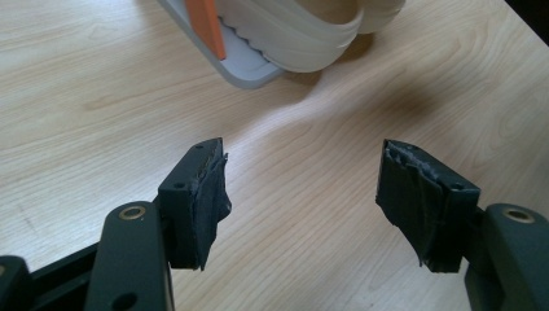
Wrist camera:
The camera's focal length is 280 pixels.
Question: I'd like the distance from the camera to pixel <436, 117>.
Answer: 12.2 inches

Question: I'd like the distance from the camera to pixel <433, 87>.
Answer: 13.0 inches

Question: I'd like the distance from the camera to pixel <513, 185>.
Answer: 12.1 inches

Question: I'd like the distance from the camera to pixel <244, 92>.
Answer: 9.5 inches

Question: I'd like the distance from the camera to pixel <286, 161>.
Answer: 9.0 inches

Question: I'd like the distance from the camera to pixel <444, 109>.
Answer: 12.6 inches

